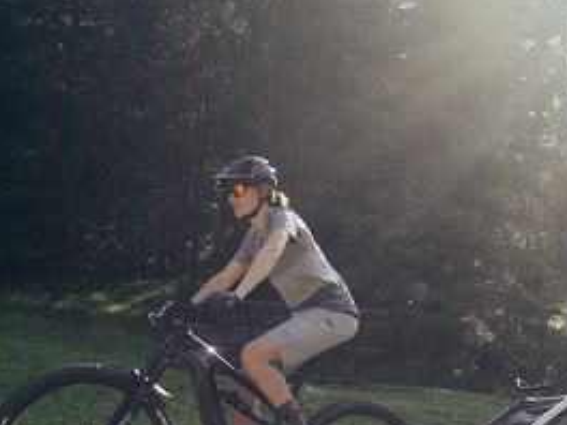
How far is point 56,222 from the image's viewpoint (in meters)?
29.9

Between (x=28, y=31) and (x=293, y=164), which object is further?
(x=28, y=31)

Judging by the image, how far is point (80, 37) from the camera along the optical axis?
111 ft

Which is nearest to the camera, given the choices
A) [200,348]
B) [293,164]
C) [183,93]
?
[200,348]

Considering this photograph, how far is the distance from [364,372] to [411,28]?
8070 mm

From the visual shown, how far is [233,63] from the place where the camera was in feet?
90.6

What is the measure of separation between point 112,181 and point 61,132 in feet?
7.71

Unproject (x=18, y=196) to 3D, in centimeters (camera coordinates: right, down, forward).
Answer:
(-775, -45, 2852)

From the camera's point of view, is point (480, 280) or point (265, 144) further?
point (265, 144)

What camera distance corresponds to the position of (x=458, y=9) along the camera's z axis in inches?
808

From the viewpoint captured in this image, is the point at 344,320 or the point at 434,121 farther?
the point at 434,121

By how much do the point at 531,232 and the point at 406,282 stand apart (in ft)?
16.9

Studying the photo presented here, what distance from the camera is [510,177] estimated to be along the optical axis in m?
19.9

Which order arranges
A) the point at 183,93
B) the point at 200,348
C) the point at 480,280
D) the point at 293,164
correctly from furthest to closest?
the point at 183,93 → the point at 293,164 → the point at 480,280 → the point at 200,348

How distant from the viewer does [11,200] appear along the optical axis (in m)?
29.2

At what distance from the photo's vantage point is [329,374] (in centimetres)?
1820

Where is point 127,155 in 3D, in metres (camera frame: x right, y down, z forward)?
(-5.12, -1.90, 31.68)

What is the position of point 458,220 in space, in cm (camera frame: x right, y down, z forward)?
(373, 15, 1882)

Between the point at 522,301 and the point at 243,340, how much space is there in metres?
14.0

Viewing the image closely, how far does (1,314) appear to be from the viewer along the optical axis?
21106 mm

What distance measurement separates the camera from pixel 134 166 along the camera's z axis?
31.6m

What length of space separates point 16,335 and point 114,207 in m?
15.8

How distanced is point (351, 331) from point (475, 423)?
7506 millimetres
